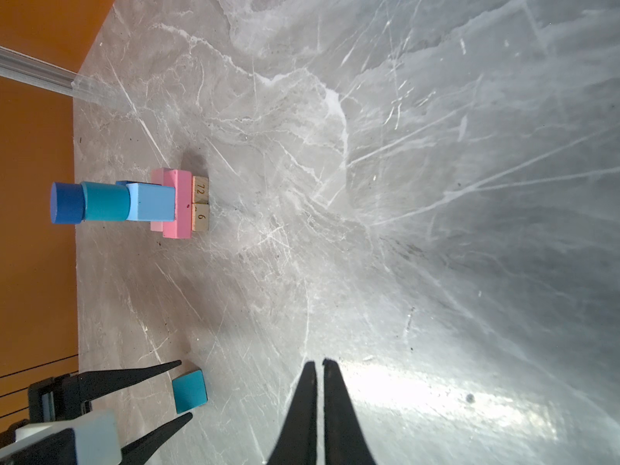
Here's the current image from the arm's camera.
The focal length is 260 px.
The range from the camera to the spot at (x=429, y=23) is 13.1 centimetres.
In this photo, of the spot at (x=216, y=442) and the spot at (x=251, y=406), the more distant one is the spot at (x=216, y=442).
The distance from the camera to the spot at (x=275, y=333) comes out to 20.7 centimetres.
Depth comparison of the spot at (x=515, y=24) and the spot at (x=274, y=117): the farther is the spot at (x=274, y=117).
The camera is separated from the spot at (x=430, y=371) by 13.4 centimetres.
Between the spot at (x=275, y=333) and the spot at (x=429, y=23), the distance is 21.1 centimetres.
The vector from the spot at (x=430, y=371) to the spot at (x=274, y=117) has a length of 19.1 centimetres.
